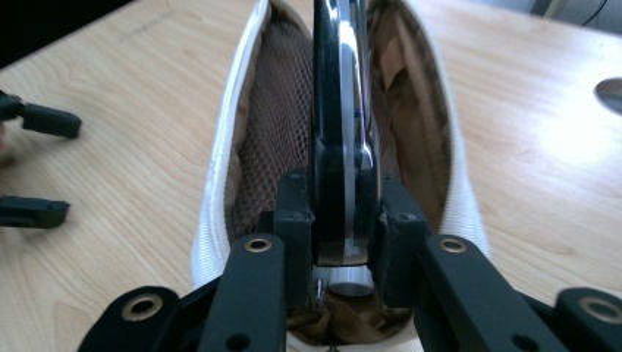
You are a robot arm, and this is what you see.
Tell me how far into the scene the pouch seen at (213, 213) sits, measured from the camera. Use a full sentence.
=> In camera coordinates, the pouch seen at (213, 213) has a depth of 9.2 cm.
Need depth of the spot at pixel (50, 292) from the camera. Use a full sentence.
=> The distance between the camera and the spot at pixel (50, 292) comes out to 20.8 cm.
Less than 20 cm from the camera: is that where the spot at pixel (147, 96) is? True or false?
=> False
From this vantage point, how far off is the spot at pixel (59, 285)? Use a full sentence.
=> The z-distance from the camera to the spot at pixel (59, 285) is 21.0 cm.
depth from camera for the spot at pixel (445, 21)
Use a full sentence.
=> The distance between the lens and the spot at pixel (445, 21) is 34.5 cm.
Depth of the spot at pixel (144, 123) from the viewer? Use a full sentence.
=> The depth at the spot at pixel (144, 123) is 29.3 cm.
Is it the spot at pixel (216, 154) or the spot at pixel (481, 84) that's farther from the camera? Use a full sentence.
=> Of the spot at pixel (216, 154) and the spot at pixel (481, 84), the more distant from the viewpoint is the spot at pixel (481, 84).
